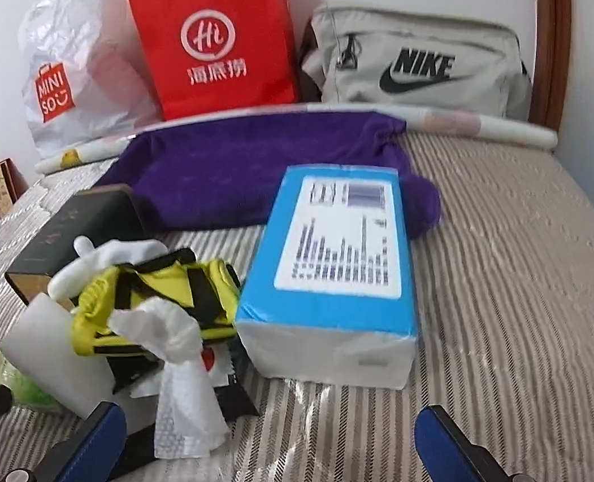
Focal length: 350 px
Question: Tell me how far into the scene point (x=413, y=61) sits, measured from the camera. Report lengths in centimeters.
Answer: 43.6

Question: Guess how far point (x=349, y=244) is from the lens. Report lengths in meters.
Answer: 0.192

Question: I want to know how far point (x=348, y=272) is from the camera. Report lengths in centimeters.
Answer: 17.5

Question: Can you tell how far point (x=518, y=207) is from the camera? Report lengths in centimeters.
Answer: 32.3

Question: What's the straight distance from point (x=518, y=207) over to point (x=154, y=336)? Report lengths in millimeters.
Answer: 364

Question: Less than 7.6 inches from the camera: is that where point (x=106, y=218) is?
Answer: No.

